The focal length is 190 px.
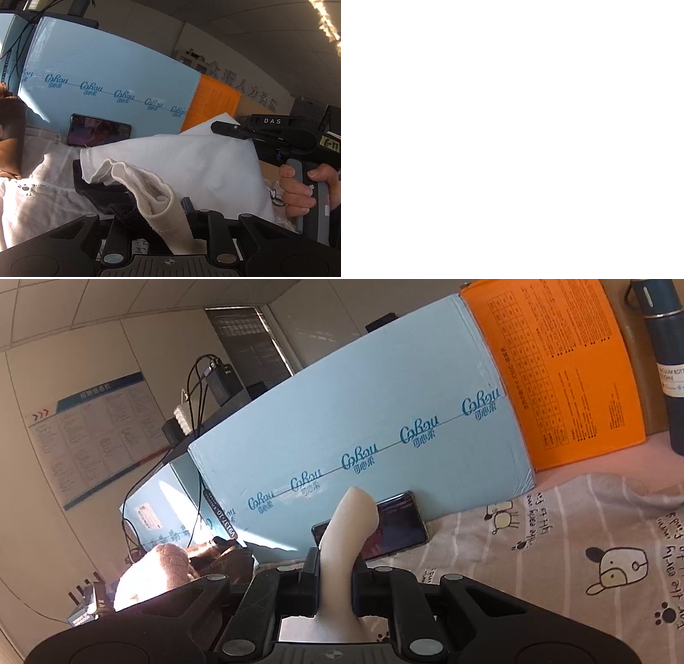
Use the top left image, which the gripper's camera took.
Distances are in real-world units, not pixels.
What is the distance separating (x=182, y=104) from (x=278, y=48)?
3.787 meters

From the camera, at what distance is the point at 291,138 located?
185 millimetres

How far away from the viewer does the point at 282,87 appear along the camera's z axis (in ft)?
17.504

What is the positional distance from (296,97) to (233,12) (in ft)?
14.355

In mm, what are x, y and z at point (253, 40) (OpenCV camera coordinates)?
(1715, -2079, 3376)

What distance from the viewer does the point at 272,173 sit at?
81.2 centimetres

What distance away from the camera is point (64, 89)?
384mm

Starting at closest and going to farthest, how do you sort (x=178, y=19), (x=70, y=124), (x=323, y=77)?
(x=70, y=124), (x=323, y=77), (x=178, y=19)

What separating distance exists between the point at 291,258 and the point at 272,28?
356.9 cm

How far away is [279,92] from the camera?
5.326 meters

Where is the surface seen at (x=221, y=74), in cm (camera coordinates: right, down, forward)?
(127.6, -161.5, 455.8)

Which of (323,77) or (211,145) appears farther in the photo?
(323,77)

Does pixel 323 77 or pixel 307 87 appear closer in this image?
pixel 323 77

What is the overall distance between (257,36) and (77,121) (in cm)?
384.6

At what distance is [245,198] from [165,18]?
4518 mm

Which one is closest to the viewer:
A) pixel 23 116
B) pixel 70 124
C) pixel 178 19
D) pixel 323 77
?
pixel 23 116

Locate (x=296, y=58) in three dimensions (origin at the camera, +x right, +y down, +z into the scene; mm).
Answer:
(2548, -1695, 3099)

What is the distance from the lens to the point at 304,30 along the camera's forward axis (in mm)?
2044

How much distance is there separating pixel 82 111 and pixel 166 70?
0.244 meters

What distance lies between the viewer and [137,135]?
528 mm

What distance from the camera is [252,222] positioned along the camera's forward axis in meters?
0.082

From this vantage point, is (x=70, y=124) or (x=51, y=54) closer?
(x=51, y=54)

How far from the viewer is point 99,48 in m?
0.393
